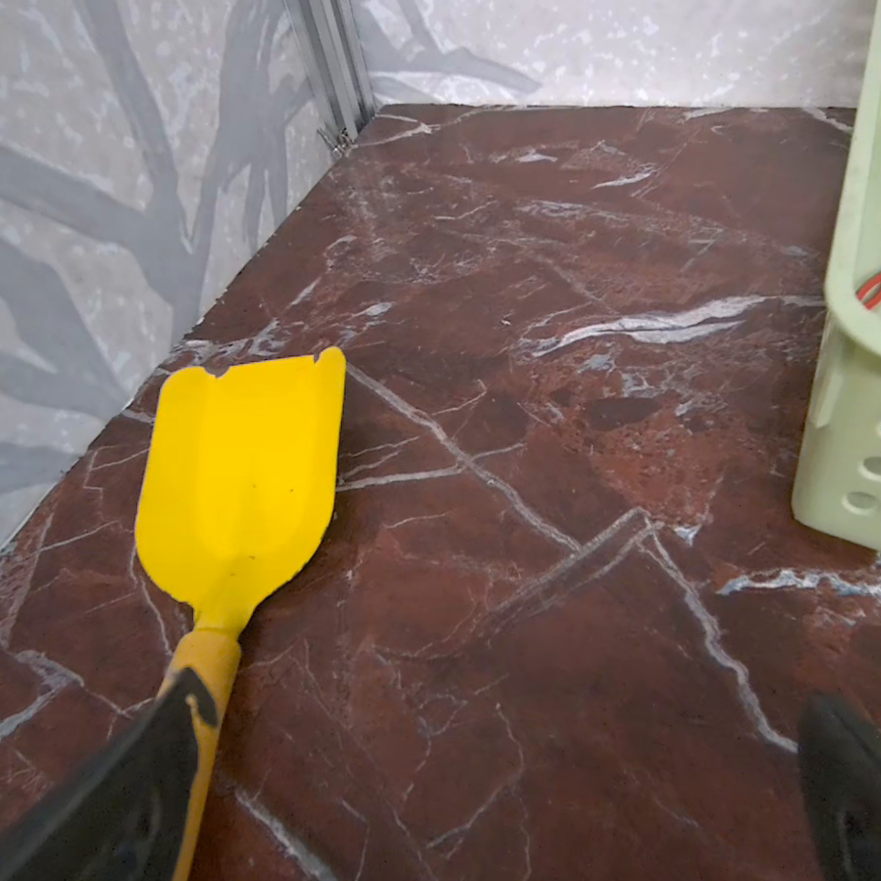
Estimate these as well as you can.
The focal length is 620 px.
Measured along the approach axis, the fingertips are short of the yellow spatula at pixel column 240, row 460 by 12.2 cm.
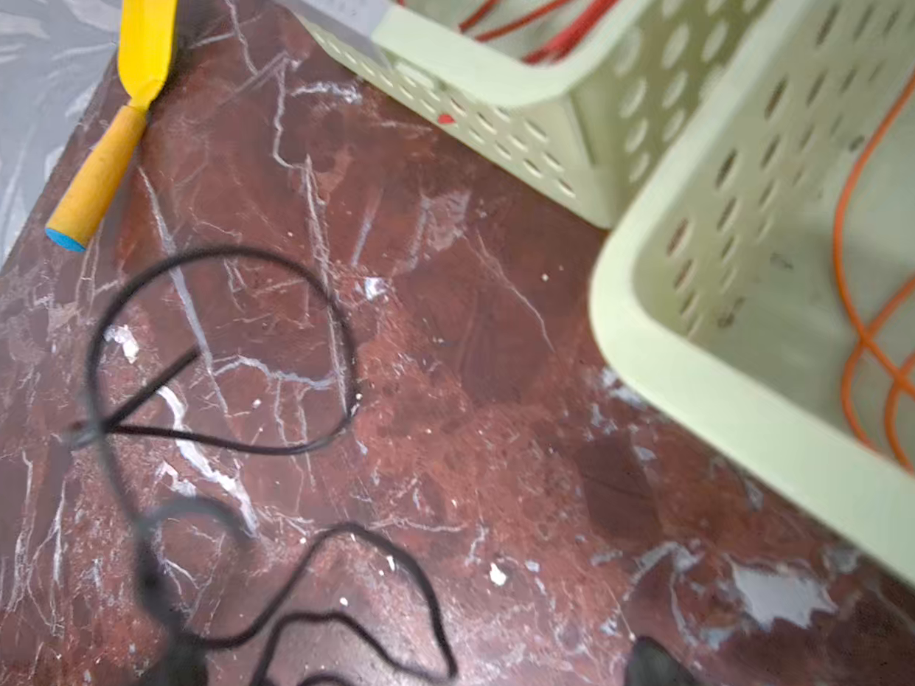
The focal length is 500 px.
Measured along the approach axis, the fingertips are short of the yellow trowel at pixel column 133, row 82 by 35.8 cm.
